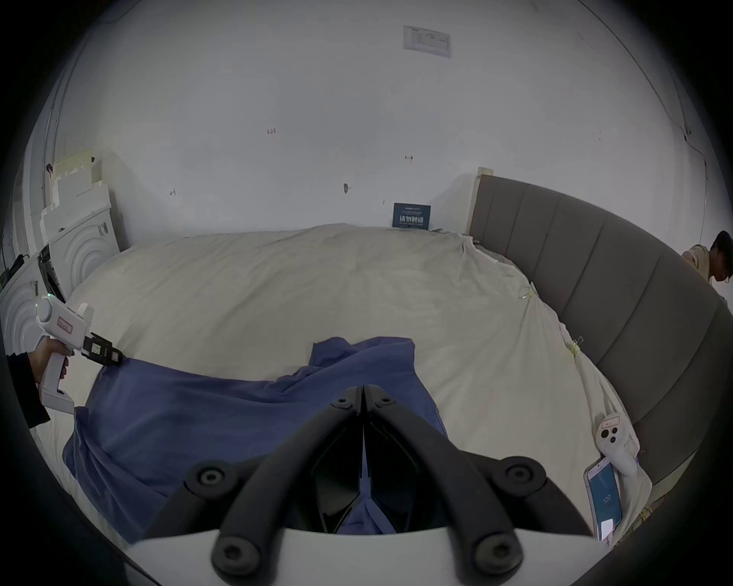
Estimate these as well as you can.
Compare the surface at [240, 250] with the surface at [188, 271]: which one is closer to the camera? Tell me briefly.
Closer: the surface at [188, 271]
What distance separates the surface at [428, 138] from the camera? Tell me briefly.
I'd estimate 77.4cm.
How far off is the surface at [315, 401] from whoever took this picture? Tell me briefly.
Depth: 25.6cm.
